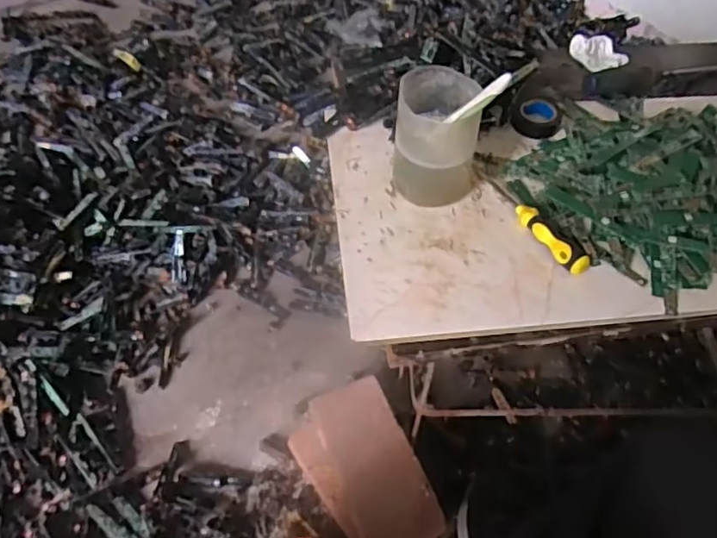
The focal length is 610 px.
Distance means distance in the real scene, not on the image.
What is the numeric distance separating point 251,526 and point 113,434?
235mm

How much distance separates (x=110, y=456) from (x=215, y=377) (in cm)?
17.1

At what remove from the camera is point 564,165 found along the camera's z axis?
0.591 metres

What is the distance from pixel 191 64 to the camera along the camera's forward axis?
133.1 centimetres

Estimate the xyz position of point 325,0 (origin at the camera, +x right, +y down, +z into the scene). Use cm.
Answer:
(-7.9, -65.2, 149.4)

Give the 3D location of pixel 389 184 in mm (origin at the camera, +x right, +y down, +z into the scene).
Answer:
(29, -80, 578)

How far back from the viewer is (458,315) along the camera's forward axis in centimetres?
49.3

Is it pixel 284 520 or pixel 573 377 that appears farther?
pixel 573 377

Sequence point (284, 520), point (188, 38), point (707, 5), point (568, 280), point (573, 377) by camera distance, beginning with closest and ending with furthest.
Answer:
point (568, 280) < point (284, 520) < point (573, 377) < point (707, 5) < point (188, 38)

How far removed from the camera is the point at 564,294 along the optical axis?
1.669 feet

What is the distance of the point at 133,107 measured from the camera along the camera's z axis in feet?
4.107

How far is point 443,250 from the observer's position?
534mm

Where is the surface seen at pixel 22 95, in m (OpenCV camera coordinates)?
(-0.648, -0.336, 1.232)

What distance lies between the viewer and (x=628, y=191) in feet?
1.810

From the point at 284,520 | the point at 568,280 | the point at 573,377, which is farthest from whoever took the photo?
the point at 573,377

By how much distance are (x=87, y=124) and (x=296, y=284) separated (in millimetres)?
534

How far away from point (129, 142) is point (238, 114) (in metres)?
0.216

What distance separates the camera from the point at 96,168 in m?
1.119

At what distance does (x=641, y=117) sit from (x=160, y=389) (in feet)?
2.402

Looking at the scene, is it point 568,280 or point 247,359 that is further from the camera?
point 247,359

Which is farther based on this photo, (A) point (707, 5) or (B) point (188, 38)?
(B) point (188, 38)

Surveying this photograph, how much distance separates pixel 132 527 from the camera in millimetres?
775

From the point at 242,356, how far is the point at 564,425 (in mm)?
495
